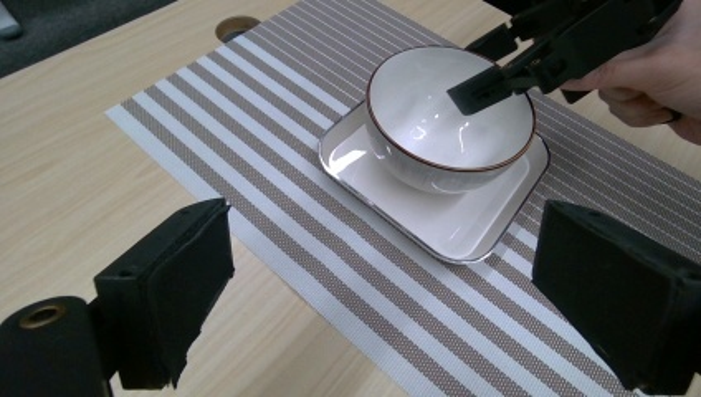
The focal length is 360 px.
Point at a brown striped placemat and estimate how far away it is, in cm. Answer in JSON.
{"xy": [457, 326], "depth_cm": 23.6}
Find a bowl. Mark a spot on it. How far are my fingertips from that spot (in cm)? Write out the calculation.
Where the fingertips would meet: pixel (380, 222), depth ≈ 11.4 cm
Bowl: pixel (478, 141), depth ≈ 26.0 cm
Ahead = object depth − fingertip depth = 26.0 − 11.4 = 14.6 cm
Right of the fingertips ≈ 8.3 cm
Down from the fingertips ≈ -4.9 cm
Total distance = √(ahead² + right² + down²) = √(14.6² + 8.3² + (-4.9)²) = 17.5 cm
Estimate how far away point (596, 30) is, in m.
0.195
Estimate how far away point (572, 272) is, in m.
0.081
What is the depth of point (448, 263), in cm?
25.8
